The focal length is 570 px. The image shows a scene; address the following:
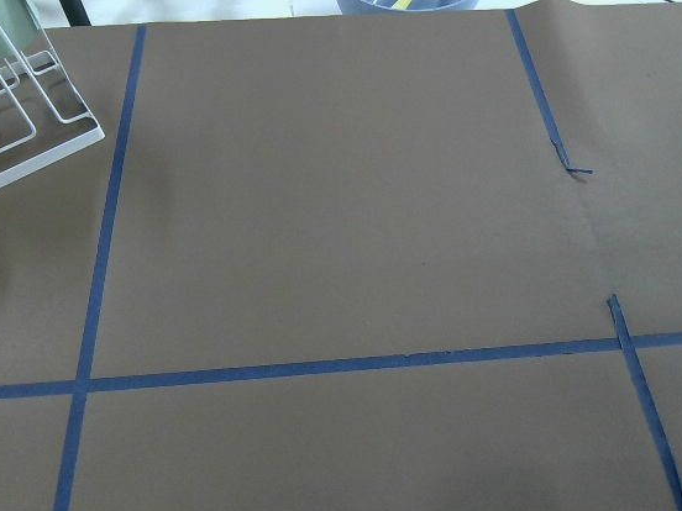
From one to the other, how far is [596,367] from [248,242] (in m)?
0.286

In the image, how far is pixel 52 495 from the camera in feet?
1.238

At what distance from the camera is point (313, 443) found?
39.2 cm

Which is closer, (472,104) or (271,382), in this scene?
(271,382)

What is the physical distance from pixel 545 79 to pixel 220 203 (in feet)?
1.130

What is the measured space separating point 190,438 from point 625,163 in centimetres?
43.5

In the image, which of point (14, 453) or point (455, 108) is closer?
point (14, 453)

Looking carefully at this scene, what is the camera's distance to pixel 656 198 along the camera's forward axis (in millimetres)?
495

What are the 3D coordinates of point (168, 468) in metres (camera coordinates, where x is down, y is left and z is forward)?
(0.142, 0.114, 0.385)

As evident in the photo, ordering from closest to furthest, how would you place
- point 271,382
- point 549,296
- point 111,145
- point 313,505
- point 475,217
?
point 313,505, point 271,382, point 549,296, point 475,217, point 111,145

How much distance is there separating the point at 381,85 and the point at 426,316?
25.3cm

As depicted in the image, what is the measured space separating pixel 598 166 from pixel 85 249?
17.69 inches

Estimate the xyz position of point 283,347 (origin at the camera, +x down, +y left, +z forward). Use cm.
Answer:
(6.8, 4.3, 42.9)

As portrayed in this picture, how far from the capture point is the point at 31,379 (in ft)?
1.372

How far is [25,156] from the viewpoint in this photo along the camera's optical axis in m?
0.520

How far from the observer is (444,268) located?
1.515 ft

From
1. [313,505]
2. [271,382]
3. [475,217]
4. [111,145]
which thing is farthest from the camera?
[111,145]

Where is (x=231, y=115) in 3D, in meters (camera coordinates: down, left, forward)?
(-0.133, 0.103, 0.551)

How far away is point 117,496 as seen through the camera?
0.376 metres

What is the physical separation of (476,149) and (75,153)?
36.3 centimetres

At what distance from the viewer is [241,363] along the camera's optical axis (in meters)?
0.422

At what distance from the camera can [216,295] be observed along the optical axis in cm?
45.1
